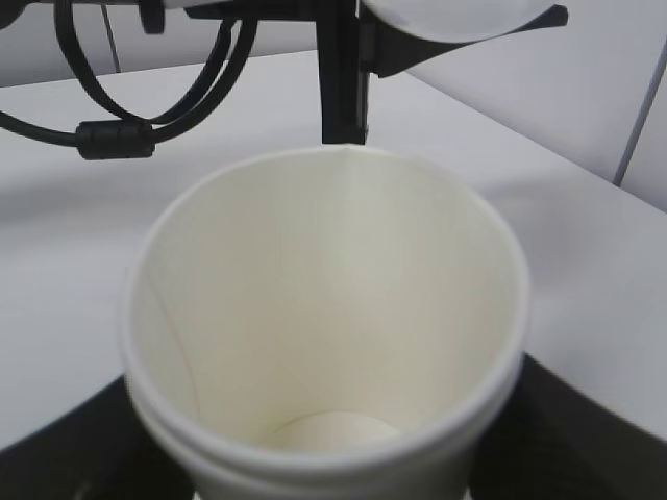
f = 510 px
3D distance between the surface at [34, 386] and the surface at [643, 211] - 15 in
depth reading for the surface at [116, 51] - 25 in
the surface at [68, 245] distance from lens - 13 in
